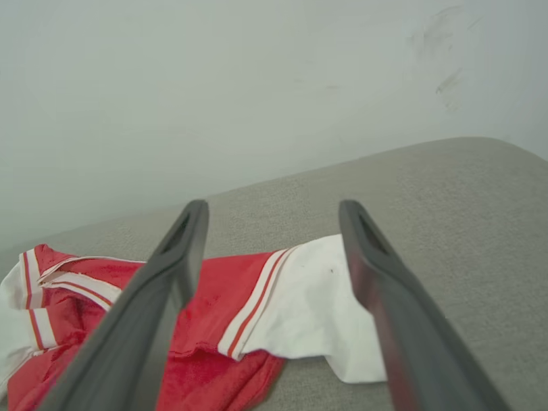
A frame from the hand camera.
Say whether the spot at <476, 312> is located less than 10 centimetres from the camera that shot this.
No.
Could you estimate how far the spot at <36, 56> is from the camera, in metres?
~0.509 metres.
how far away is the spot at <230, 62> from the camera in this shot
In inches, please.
~20.9 inches.
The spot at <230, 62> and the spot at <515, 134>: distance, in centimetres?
~55.7 centimetres.
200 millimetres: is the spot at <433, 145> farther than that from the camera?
Yes.
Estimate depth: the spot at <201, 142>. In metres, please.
~0.600 metres.
